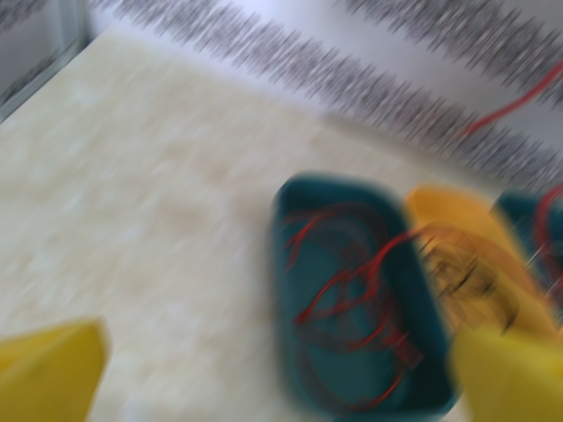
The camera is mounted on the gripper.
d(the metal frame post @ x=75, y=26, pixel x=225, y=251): 16.1 in
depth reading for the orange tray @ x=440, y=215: 19.4 in
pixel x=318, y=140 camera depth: 21.1 in
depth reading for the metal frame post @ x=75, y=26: 19.5 in
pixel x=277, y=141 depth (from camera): 19.8 in
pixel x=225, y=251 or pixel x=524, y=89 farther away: pixel x=524, y=89
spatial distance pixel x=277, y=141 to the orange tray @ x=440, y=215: 10.1 in
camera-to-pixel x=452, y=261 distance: 18.6 in
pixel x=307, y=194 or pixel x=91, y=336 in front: pixel x=91, y=336
